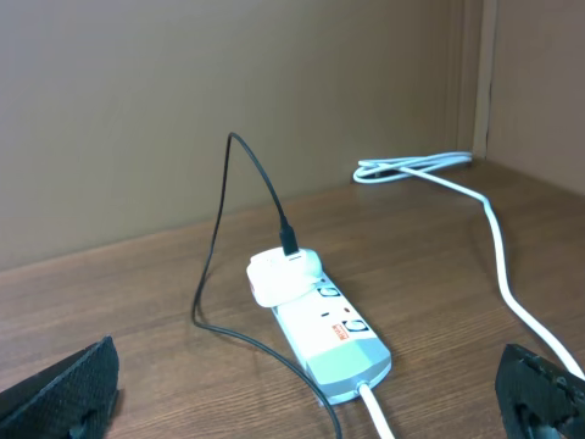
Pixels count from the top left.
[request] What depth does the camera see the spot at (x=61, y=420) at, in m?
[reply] around 0.076 meters
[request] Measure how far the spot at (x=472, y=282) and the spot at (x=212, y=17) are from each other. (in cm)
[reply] around 45.4 centimeters
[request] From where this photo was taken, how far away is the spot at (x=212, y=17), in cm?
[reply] around 52.0 centimeters
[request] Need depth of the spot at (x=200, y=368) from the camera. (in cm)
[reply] around 34.7 centimeters
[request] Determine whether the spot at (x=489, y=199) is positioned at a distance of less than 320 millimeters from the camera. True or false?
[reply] false
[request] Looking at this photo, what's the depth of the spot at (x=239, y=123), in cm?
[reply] around 58.5 centimeters
